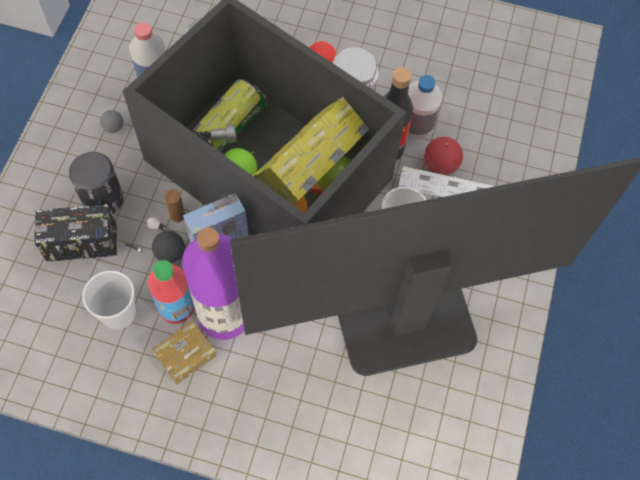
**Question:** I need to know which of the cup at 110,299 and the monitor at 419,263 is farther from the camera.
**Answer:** I think the cup.

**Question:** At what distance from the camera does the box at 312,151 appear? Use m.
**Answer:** About 1.40 meters.

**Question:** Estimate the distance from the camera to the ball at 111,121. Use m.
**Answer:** Roughly 1.57 meters.

